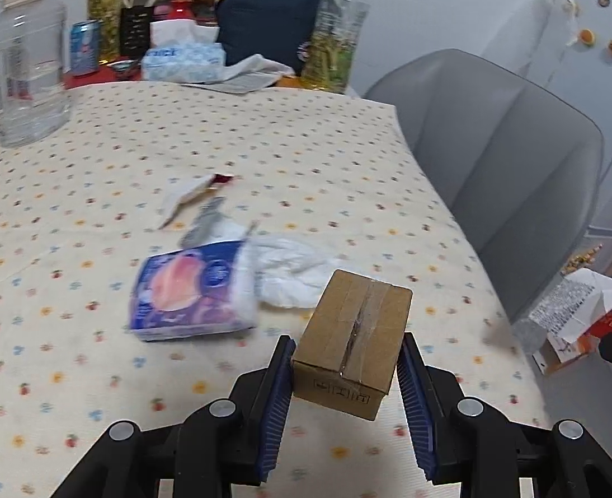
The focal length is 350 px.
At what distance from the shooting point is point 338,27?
49.3cm

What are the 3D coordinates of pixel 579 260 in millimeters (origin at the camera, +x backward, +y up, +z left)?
(-863, -33, -886)

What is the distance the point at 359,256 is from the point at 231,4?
1.860ft

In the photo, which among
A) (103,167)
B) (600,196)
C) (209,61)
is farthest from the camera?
(600,196)

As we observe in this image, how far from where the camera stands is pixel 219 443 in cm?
6.6

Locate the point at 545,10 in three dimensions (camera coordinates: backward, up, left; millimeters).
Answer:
(-743, 832, -783)

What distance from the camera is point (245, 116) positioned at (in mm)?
428

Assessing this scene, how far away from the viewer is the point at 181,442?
6.4 cm

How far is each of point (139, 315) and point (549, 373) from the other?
55.46 inches

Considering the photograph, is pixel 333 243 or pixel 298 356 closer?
pixel 298 356

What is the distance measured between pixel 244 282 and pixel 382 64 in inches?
39.33

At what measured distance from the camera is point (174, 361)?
17.4 cm

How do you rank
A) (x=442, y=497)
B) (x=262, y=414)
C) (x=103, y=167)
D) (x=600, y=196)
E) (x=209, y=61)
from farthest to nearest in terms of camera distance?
(x=600, y=196) > (x=209, y=61) > (x=103, y=167) > (x=442, y=497) > (x=262, y=414)

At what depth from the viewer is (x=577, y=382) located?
1.013 meters

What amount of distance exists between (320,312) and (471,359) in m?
0.149

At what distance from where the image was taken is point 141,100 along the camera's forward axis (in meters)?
0.427

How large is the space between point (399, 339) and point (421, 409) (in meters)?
0.034

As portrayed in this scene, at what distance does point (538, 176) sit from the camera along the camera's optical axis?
460mm

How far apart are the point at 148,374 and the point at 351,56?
0.577 m

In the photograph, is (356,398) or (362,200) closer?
(356,398)

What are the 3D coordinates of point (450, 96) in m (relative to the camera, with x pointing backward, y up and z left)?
(-0.565, 0.293, -0.265)

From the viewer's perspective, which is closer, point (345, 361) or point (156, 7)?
point (345, 361)

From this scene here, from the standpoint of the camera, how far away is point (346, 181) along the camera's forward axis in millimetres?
345
